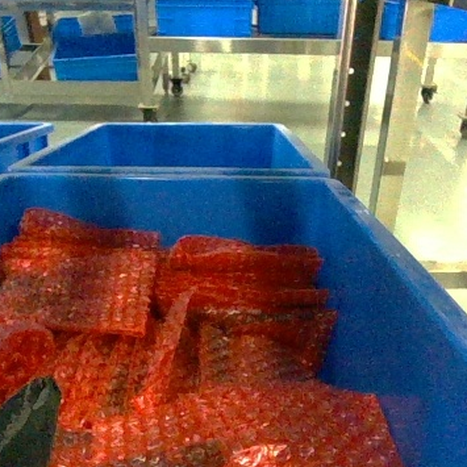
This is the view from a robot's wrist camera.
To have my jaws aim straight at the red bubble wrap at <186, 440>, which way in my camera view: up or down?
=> Down
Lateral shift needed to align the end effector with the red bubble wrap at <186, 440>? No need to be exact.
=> 28 mm left
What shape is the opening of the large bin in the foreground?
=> Roughly rectangular
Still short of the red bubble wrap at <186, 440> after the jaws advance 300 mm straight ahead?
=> No
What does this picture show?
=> A large blue bin holds a pile of red bubble-wrap packages, with more blue bins and metal racks on wheels behind it.
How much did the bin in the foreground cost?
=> The photo doesn't show what the bin cost, so I can't tell.
